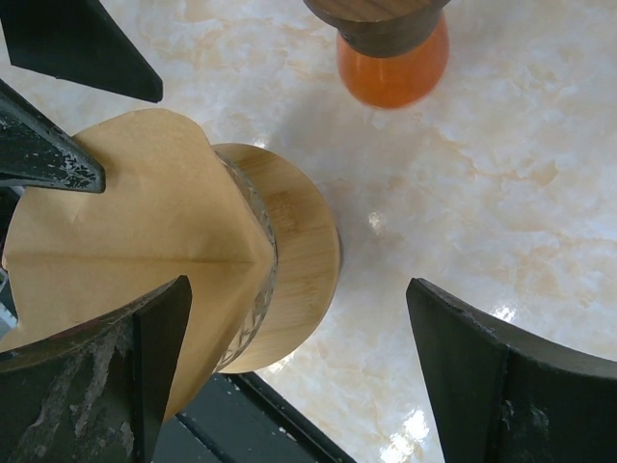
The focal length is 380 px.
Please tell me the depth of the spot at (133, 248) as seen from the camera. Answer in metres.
0.154m
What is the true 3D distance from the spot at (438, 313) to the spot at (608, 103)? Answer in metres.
0.272m
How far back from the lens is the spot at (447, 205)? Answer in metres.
0.305m
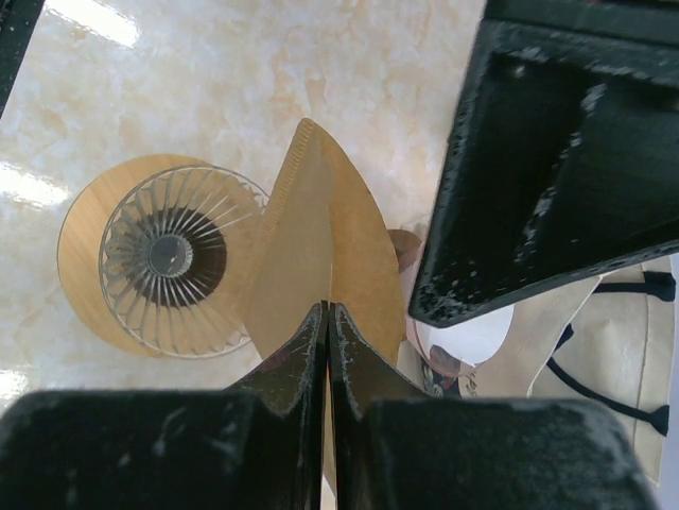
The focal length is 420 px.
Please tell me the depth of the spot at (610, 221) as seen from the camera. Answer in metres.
0.090m
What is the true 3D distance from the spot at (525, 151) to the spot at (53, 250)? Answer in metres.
0.355m
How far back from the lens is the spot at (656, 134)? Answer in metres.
0.078m
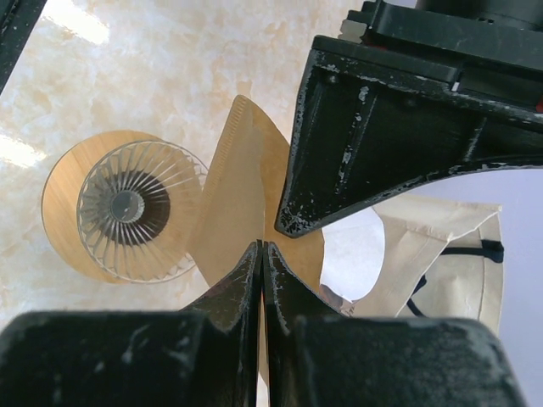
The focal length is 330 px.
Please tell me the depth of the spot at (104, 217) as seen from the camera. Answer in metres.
0.254m
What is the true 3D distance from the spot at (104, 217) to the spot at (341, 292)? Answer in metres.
0.213m
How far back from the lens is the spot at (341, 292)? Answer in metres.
0.308m
